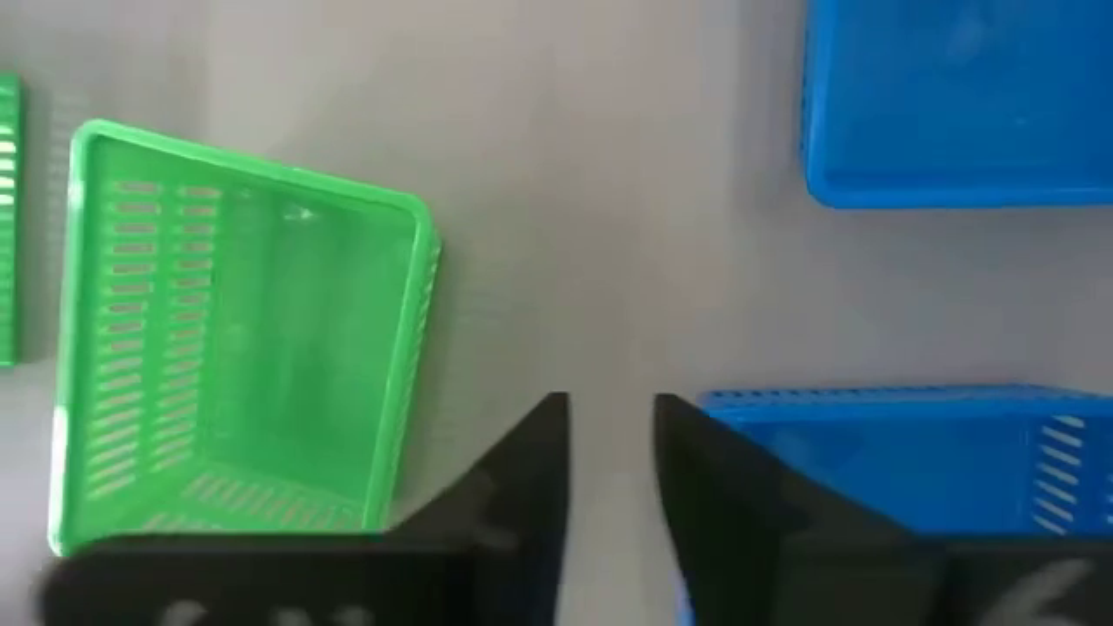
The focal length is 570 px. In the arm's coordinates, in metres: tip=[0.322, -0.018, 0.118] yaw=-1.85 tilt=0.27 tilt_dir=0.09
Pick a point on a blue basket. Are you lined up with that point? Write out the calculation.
Blue basket: at (960, 89)
Going straight down, the gripper lands at: (617, 336)
Gap right in the image: about 0.121 m
Gap up in the image: about 0.091 m
Image right, in the arm's axes = (cos(yaw), sin(yaw)) = (cos(-1.85), sin(-1.85)) = (-0.276, -0.961)
Image up, in the arm's axes = (-sin(yaw), cos(yaw)) = (0.961, -0.276)
Move = gap right * image right + gap up * image up = 0.121 * (-0.276, -0.961) + 0.091 * (0.961, -0.276) = (0.054, -0.141) m
Goal = tip + move = (0.322, -0.018) + (0.054, -0.141) = (0.376, -0.159) m
Length of the move = sqrt(0.054^2 + (-0.141)^2) = 0.151 m
Lined up (within 0.02 m)? 0.151 >= 0.02, so no
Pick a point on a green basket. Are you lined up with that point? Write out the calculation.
Green basket: at (253, 263)
Going straight down, the gripper lands at: (617, 336)
Gap right in the image: about -0.151 m
Gap up in the image: about 0.030 m
Image right, in the arm's axes = (cos(yaw), sin(yaw)) = (cos(-1.85), sin(-1.85)) = (-0.276, -0.961)
Image up, in the arm's axes = (-sin(yaw), cos(yaw)) = (0.961, -0.276)
Move = gap right * image right + gap up * image up = -0.151 * (-0.276, -0.961) + 0.030 * (0.961, -0.276) = (0.071, 0.137) m
Goal = tip + move = (0.322, -0.018) + (0.071, 0.137) = (0.393, 0.119) m
Length of the move = sqrt(0.071^2 + 0.137^2) = 0.154 m
Lined up (within 0.02 m)? 0.154 >= 0.02, so no
